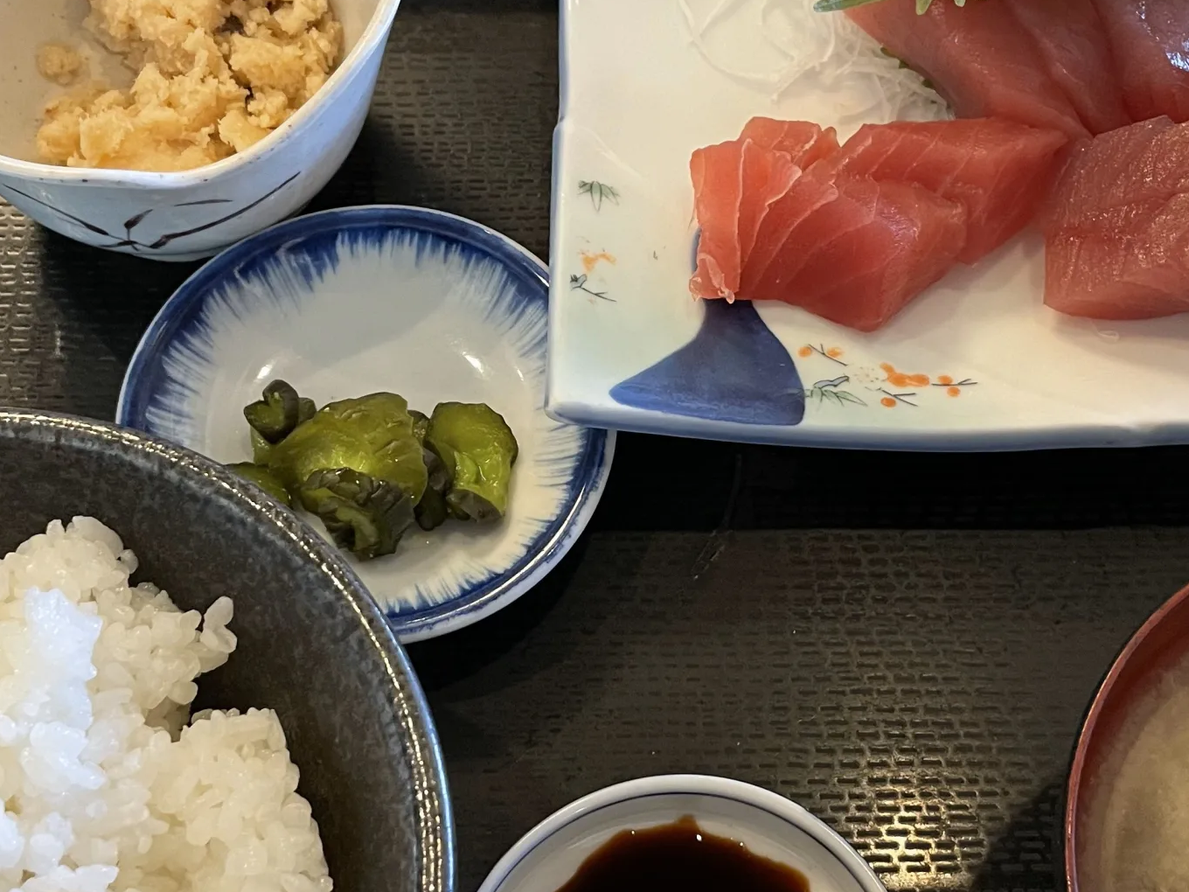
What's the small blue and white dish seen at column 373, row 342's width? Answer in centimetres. 9.3 centimetres.
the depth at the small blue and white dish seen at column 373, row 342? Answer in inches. 12.5 inches.
